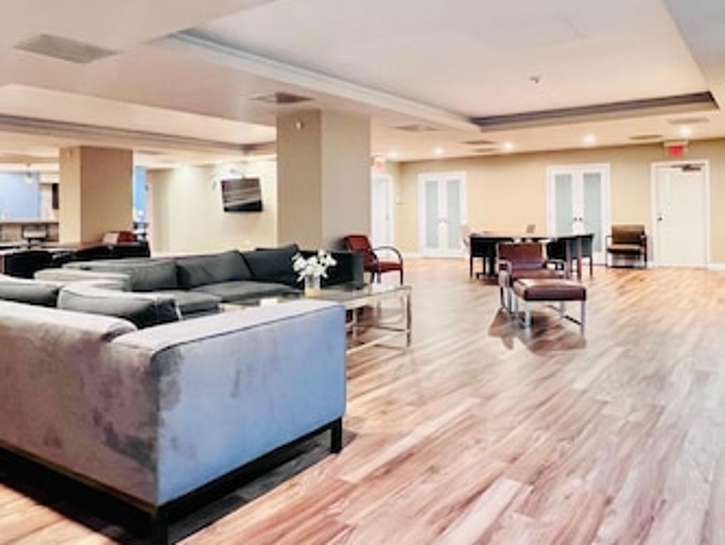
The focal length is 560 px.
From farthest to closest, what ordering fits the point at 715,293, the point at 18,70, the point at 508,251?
1. the point at 715,293
2. the point at 508,251
3. the point at 18,70

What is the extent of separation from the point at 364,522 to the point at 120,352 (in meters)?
1.11

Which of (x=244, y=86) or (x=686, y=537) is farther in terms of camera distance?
(x=244, y=86)

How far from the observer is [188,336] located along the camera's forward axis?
220 centimetres

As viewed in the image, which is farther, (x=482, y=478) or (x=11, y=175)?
(x=11, y=175)

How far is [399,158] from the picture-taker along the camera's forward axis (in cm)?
1299

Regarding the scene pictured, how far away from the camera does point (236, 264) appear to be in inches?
234

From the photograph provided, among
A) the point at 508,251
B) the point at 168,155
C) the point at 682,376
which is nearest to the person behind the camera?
the point at 682,376

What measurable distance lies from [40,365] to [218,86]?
3.82 metres

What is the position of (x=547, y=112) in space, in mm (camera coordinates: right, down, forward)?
(2771, -2409, 7811)

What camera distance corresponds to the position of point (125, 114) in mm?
7938

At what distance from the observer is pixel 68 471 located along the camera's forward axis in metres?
2.46

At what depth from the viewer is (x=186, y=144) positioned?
10.5 meters

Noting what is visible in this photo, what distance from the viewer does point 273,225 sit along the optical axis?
12.7m

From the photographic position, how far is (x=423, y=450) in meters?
2.86

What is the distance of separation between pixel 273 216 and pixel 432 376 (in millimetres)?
9200

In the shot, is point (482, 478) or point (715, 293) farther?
point (715, 293)

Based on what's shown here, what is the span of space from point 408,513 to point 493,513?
33 cm

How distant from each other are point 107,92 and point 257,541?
17.0 feet

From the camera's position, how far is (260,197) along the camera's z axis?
12585mm

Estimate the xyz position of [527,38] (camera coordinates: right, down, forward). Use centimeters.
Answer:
(145, -206, 451)

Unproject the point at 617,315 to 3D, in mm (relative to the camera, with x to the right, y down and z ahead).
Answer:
(2869, 439, 6086)

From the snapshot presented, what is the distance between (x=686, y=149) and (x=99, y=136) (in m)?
10.6
